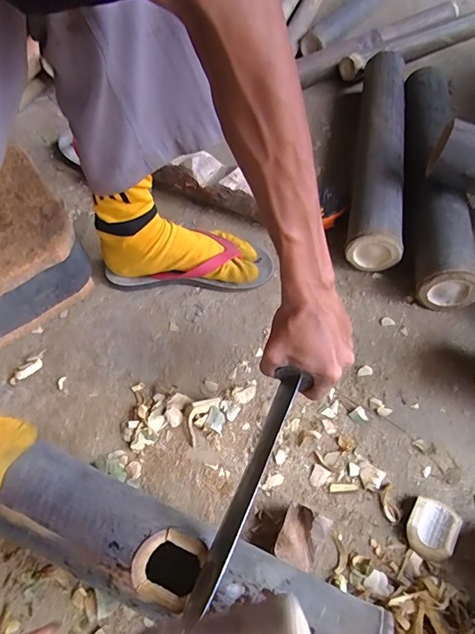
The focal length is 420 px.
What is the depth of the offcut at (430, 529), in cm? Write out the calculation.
Endpoints: (442, 502), (422, 558)
Real size ~ 6.0 cm
Apparent size = sqrt((442 - 422)**2 + (558 - 502)**2) = 59 px
Distance from the camera = focal length * real size / apparent size = 420 * 6.0 / 59 = 42.7 cm
